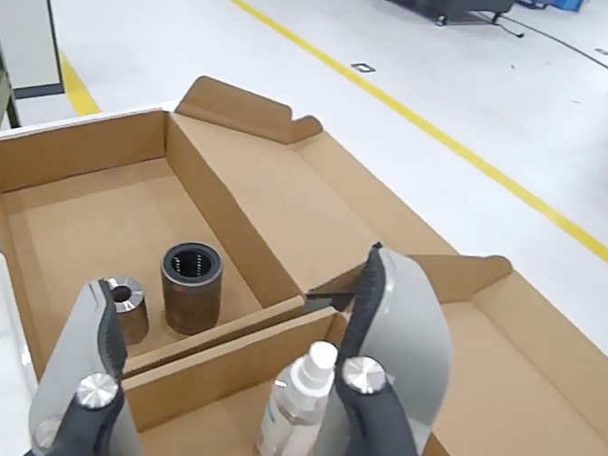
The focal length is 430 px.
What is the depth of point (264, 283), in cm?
40.6
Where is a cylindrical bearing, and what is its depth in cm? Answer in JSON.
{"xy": [191, 266], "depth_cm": 38.1}
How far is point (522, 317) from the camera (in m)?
0.437
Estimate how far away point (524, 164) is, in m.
1.913
